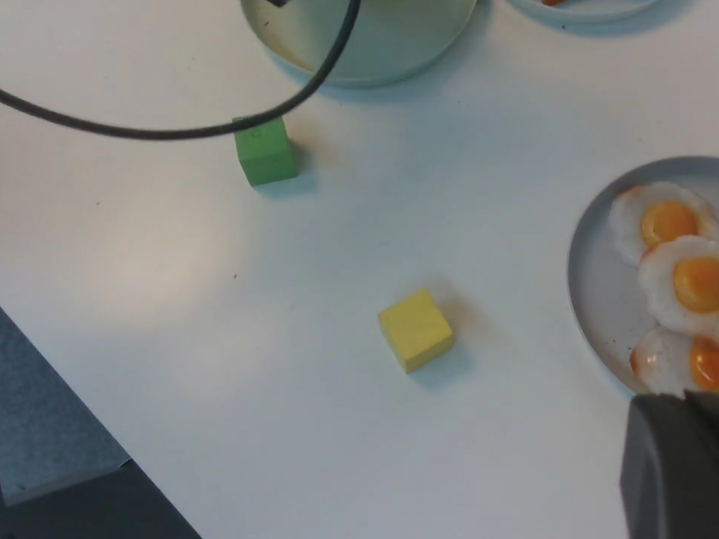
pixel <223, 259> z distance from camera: 48.4 cm
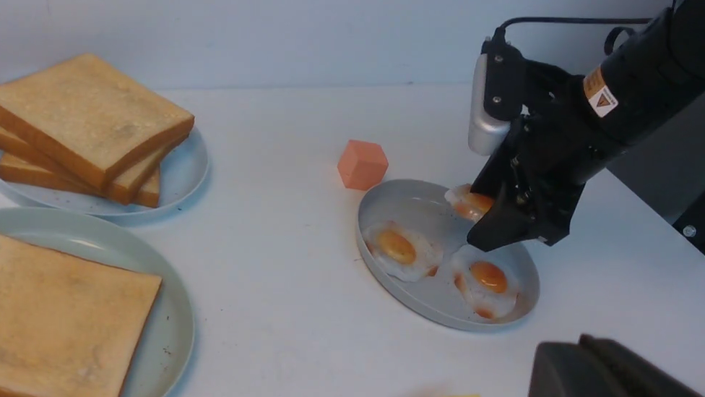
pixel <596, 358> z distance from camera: 10.7 cm
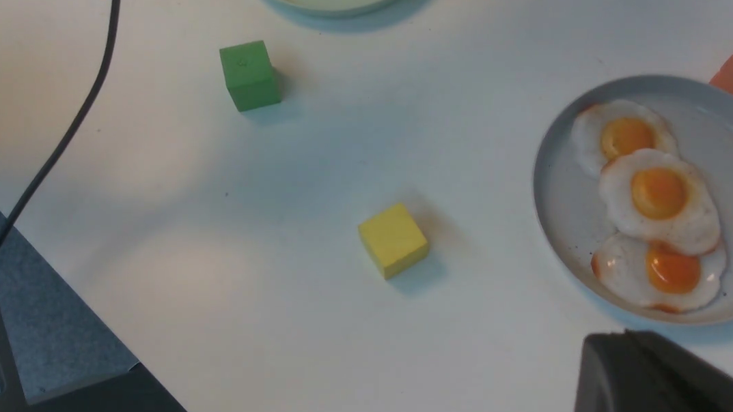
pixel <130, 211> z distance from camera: 47.1 cm
